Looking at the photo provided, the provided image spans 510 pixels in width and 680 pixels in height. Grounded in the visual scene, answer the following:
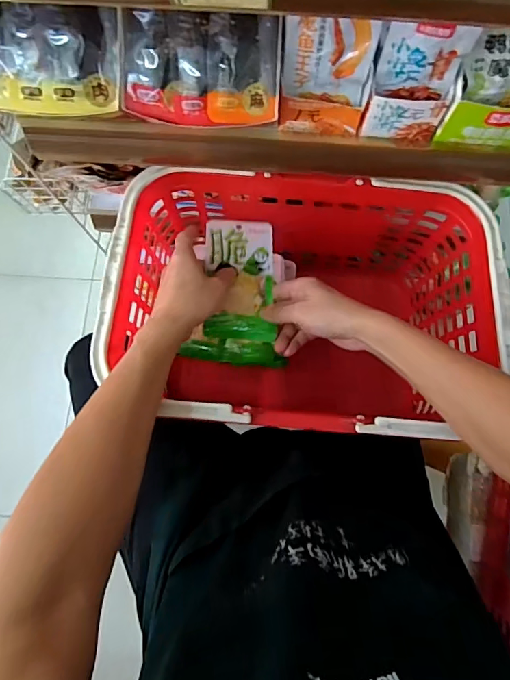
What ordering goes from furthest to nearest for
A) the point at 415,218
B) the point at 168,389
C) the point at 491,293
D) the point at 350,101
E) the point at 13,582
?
the point at 168,389, the point at 415,218, the point at 491,293, the point at 350,101, the point at 13,582

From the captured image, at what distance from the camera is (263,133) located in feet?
1.504

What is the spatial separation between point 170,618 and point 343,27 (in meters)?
0.523

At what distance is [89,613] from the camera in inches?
12.89

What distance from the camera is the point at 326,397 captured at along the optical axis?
2.242ft

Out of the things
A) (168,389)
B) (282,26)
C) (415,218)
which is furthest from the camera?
(168,389)

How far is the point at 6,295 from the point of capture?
1.386 meters

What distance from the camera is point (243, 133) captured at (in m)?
0.464

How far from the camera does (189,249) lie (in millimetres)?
493

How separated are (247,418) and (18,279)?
3.995ft

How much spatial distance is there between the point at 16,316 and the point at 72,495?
4.057 feet

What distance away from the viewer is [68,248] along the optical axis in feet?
4.625

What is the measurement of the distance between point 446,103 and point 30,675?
507 millimetres

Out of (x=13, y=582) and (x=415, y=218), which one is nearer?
(x=13, y=582)

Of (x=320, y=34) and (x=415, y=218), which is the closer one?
(x=320, y=34)

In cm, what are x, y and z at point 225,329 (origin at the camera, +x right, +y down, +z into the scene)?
(-3.4, -1.5, 52.5)

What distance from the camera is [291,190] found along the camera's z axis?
1.864 feet

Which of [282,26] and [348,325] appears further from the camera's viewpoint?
[348,325]

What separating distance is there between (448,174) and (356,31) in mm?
244

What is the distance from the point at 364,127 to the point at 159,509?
0.490 meters

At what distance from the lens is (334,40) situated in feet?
1.154

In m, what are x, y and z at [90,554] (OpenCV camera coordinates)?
(-0.115, 0.147, 0.339)

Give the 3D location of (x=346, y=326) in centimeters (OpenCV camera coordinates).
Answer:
(9.5, -1.7, 46.0)
